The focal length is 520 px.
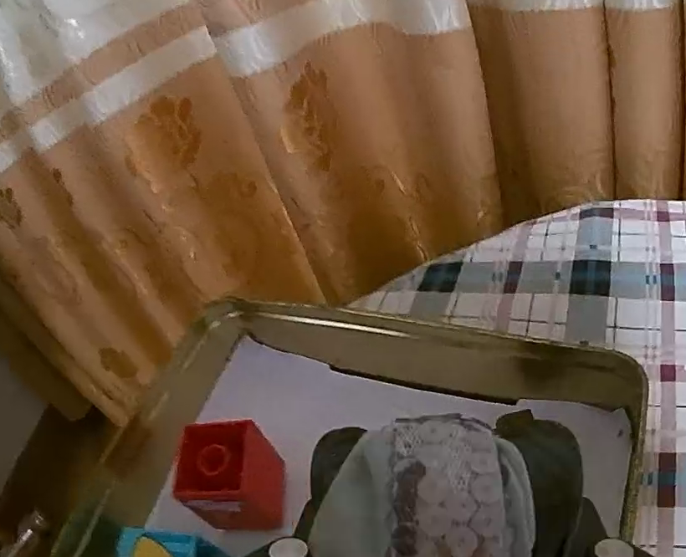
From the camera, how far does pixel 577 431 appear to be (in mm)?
178

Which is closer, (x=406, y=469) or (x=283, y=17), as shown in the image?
(x=406, y=469)

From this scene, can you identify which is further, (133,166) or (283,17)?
(133,166)

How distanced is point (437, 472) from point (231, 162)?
492 mm

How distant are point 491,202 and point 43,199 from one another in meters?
0.635

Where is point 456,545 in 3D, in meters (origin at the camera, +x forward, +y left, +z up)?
(0.064, -0.015, -0.038)

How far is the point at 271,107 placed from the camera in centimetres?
35.5

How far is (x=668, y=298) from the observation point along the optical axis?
214 millimetres

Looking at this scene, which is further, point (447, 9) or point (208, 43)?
point (208, 43)

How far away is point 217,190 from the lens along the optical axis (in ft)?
1.727

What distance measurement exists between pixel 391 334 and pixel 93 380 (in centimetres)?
95.9

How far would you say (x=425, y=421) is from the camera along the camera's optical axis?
8.2 cm

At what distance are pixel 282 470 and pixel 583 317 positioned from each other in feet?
0.513

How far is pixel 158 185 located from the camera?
492mm

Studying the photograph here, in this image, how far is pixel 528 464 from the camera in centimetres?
8.3

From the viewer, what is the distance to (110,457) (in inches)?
7.66

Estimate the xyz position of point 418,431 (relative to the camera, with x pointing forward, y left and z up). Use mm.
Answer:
(80, -12, -25)

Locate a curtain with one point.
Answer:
(440,38)
